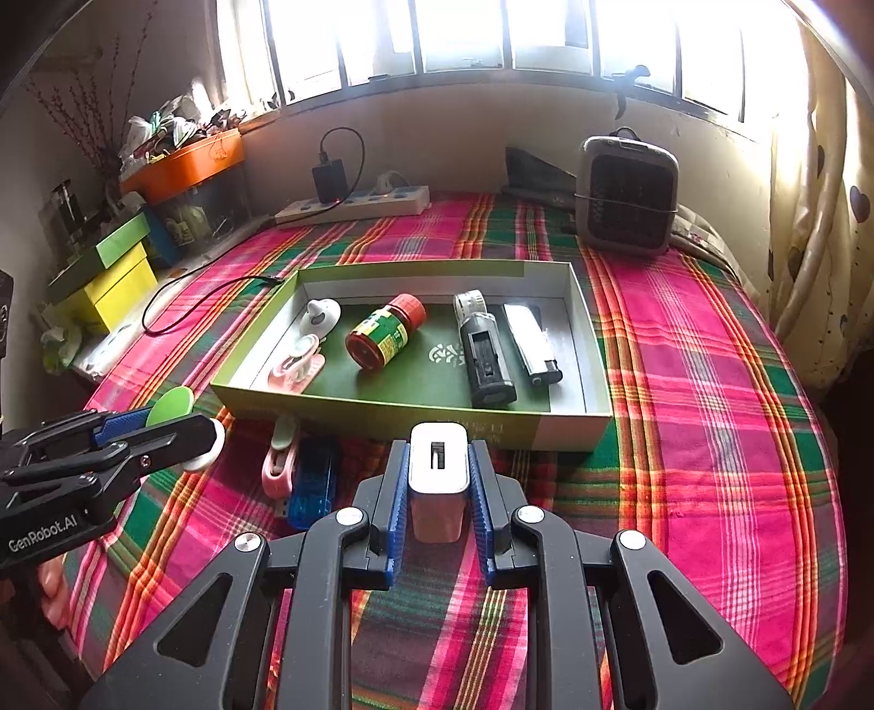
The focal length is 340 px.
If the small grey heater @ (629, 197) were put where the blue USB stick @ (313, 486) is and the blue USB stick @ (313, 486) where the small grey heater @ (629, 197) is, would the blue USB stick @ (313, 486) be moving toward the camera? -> no
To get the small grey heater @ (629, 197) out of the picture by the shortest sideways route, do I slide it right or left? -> right
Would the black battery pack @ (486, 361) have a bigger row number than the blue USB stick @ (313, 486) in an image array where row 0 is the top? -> no
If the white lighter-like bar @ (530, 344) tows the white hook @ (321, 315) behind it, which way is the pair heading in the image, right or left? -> right
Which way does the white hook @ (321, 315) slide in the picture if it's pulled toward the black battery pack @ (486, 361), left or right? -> right
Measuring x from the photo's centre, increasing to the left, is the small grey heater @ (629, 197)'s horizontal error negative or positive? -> negative
